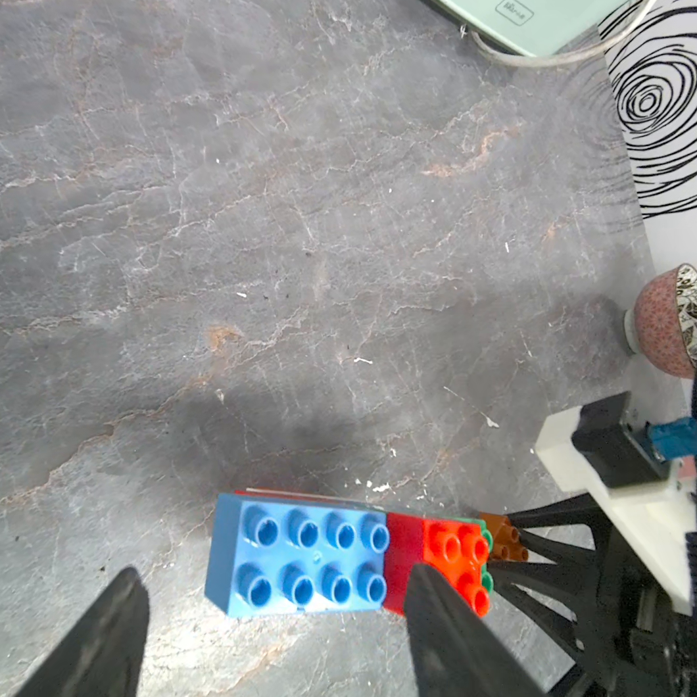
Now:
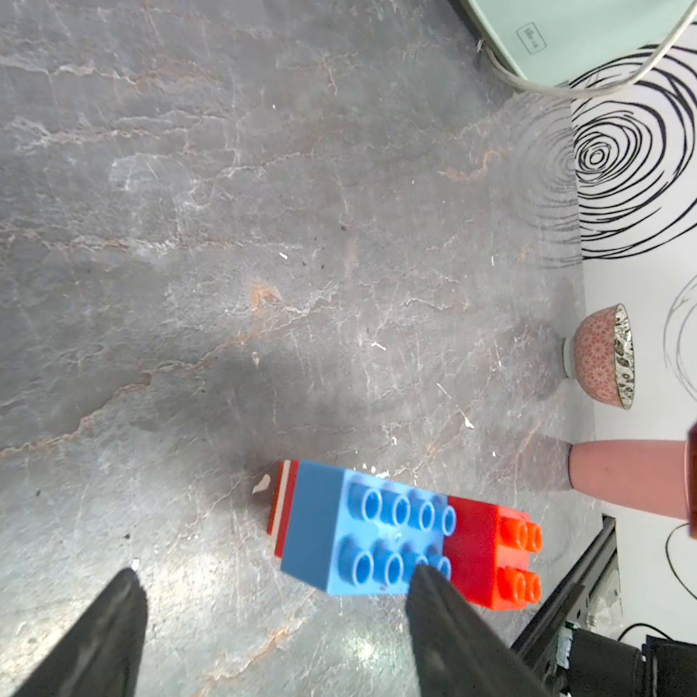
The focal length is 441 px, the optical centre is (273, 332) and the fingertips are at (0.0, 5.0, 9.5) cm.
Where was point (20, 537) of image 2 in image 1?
[4, 576]
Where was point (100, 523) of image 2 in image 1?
[76, 559]
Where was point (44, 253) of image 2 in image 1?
[5, 340]
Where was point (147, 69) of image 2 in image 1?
[86, 163]
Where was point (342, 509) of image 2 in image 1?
[240, 539]
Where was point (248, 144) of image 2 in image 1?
[194, 202]
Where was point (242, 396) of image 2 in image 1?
[208, 431]
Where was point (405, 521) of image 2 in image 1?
[317, 543]
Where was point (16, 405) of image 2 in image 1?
out of view
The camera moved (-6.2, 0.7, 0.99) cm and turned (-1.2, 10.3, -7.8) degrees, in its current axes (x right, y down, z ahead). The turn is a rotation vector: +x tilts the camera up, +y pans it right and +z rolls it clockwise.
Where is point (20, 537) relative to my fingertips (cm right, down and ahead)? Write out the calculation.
Same point in image 1: (4, 576)
Lens distortion: small
With the camera's turn undone = (4, 576) rotated by (1.2, -10.3, 7.8) degrees = (-152, 550)
Parallax in x = -152 - 20 = -172 px
Pixels from centre = -152 - 273 = -425 px
Depth = (focal length * move right - pixels from centre * move ahead) / parallax = (441 * (-6.2) - (-425) * 0.99) / (-172) = (-2734.2 - (-420.75)) / (-172) = -2313.45 / (-172) = 13.5 cm
Right of the camera: about -7.8 cm
Down from the camera: about 5.8 cm
Offset = (right, down, depth) - fingertips = (-7.8, 5.8, 13.5) - (0.0, 5.0, 9.5) = (-7.8, 0.8, 4.0) cm
Between the fingers? no
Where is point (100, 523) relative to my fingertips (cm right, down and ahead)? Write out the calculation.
Same point in image 1: (76, 559)
Lens distortion: small
With the camera's turn undone = (76, 559) rotated by (1.2, -10.3, 7.8) degrees = (-59, 535)
Parallax in x = -59 - 100 = -159 px
Pixels from centre = -59 - 273 = -332 px
Depth = (focal length * move right - pixels from centre * move ahead) / parallax = (441 * (-6.2) - (-332) * 0.99) / (-159) = (-2734.2 - (-328.68)) / (-159) = -2405.52 / (-159) = 15.1 cm
Right of the camera: about -5.9 cm
Down from the camera: about 6.1 cm
Offset = (right, down, depth) - fingertips = (-5.9, 6.1, 15.1) - (0.0, 5.0, 9.5) = (-5.9, 1.1, 5.6) cm
Between the fingers? no
